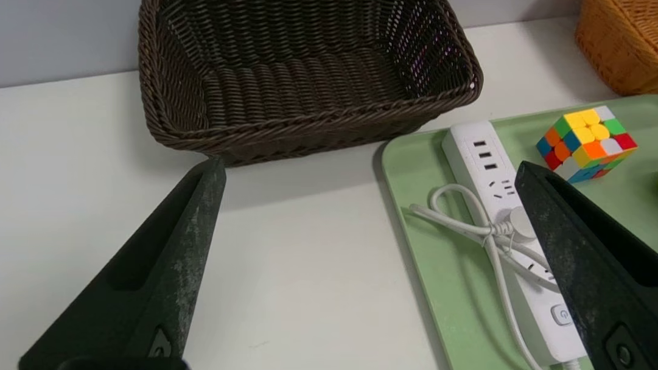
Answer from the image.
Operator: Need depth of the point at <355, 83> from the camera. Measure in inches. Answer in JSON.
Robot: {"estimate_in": 18.1}
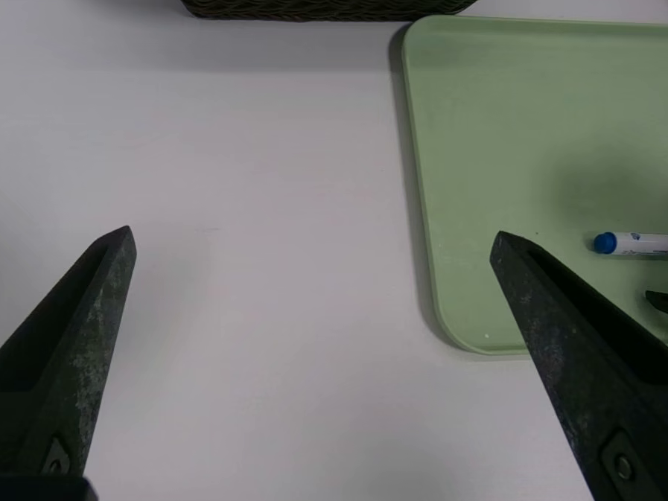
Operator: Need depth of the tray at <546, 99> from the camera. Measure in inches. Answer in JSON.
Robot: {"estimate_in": 16.1}
